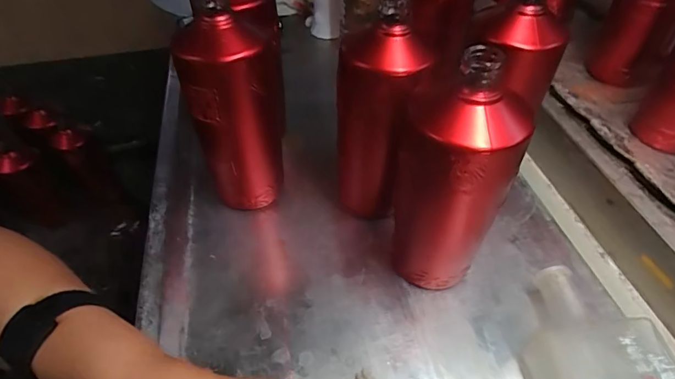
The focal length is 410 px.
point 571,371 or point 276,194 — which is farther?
point 276,194

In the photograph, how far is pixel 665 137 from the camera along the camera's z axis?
1.528 ft

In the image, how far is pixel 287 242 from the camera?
421 millimetres

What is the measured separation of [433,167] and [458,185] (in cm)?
2.2

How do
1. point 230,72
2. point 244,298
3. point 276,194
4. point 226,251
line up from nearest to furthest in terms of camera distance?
point 230,72 < point 244,298 < point 226,251 < point 276,194

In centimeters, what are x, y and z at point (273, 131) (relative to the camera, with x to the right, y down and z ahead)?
(-6.1, -5.6, 39.3)

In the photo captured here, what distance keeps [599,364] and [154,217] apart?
0.413 metres

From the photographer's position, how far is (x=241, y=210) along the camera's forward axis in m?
0.446

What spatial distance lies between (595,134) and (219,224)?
45.1cm

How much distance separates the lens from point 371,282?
388 millimetres

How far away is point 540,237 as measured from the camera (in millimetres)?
426

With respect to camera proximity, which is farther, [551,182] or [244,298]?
[551,182]

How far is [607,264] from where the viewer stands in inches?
17.02

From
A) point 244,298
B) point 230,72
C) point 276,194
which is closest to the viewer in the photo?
point 230,72

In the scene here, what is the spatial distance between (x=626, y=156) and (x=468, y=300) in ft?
0.868

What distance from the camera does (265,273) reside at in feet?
1.289

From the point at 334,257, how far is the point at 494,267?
156 mm

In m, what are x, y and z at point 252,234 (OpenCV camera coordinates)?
(-0.088, 0.047, 0.423)

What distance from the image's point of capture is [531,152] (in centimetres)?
52.3

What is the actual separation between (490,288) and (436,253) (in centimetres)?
8.4

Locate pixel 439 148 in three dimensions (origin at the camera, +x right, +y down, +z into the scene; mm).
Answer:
(65, -26, 260)

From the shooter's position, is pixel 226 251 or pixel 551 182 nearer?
pixel 226 251

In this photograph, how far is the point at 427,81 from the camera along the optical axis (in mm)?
292
